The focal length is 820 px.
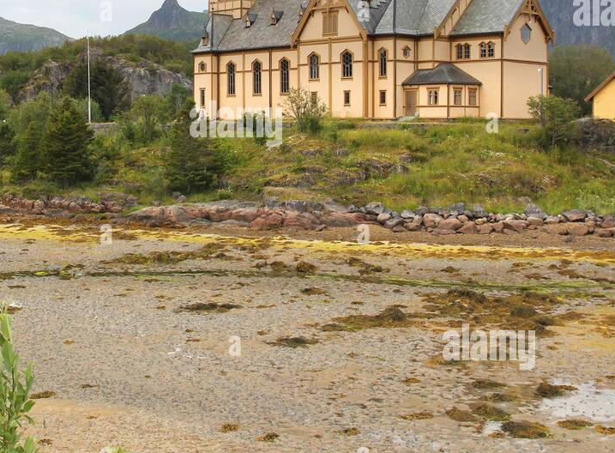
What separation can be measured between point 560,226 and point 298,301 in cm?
1795

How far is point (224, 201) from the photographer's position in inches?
1833

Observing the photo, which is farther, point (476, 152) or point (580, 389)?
point (476, 152)

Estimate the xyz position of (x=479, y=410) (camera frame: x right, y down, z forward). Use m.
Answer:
(2.94, 3.15, 14.75)

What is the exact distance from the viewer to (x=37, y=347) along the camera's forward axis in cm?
1886

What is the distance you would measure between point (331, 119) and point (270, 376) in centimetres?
4252

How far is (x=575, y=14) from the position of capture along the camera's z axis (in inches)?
2283

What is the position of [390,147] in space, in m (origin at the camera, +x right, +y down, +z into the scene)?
(5.01, -4.78, 50.13)

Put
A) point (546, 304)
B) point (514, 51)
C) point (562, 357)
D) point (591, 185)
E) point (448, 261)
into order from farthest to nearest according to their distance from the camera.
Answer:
point (514, 51), point (591, 185), point (448, 261), point (546, 304), point (562, 357)

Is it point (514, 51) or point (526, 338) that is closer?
point (526, 338)

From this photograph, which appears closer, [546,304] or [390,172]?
[546,304]

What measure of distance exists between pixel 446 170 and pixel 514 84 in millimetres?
14044

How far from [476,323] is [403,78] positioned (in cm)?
3860

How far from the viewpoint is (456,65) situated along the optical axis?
191ft

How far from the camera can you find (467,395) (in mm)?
15723

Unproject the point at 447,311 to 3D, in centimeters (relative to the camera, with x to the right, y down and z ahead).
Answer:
(384, 231, 2339)

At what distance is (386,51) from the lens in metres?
58.2

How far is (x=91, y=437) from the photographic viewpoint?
42.2ft

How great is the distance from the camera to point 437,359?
18365mm

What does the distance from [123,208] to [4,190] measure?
946 centimetres

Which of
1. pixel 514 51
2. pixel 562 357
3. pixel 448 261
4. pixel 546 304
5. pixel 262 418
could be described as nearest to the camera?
pixel 262 418

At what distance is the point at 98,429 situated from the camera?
43.8 ft

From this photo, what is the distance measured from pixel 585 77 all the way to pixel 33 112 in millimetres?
51457
